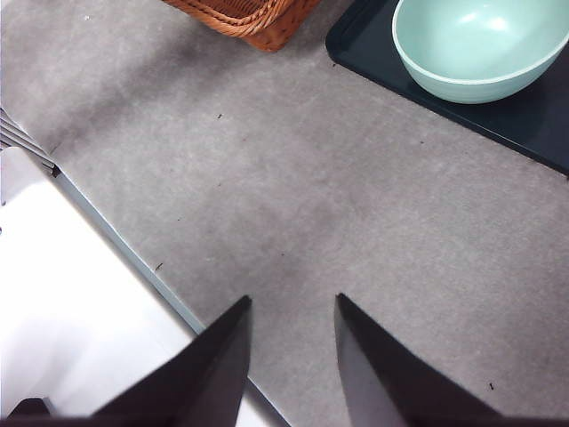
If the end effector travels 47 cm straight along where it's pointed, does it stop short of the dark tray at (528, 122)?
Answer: No
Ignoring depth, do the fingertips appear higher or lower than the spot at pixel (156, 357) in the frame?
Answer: Higher
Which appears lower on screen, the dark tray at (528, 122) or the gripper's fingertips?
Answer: The gripper's fingertips
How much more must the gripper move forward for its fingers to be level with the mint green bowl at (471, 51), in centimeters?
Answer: 25.6 cm
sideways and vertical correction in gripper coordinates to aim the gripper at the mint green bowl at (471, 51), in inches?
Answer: 5.9 in to the right, then 3.0 in up
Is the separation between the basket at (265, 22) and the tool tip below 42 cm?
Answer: Yes
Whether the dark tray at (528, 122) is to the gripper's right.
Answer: Yes
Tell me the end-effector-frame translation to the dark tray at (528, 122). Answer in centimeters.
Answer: 17.5 cm to the right, then 2.6 cm up, then 19.8 cm forward
